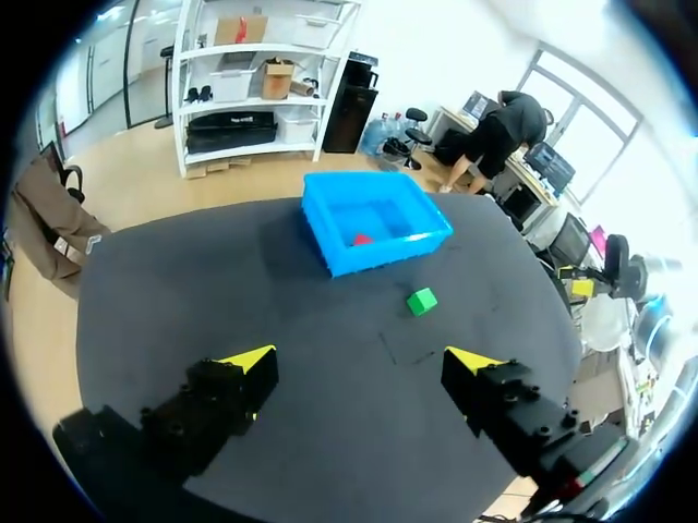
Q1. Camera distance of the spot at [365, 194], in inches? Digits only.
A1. 17.2

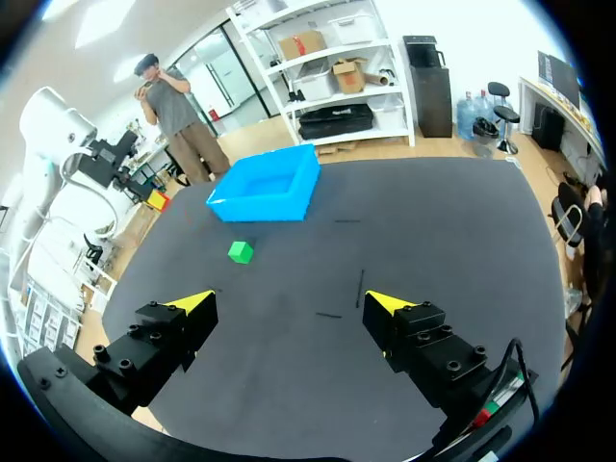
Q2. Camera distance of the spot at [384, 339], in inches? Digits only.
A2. 3.1

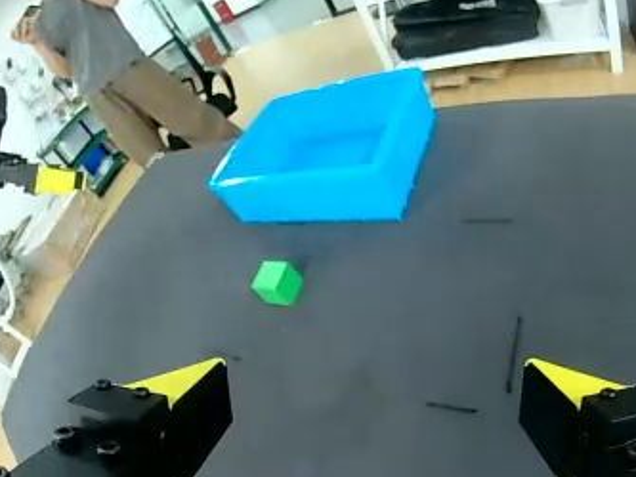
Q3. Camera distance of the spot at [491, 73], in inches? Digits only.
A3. 63.9

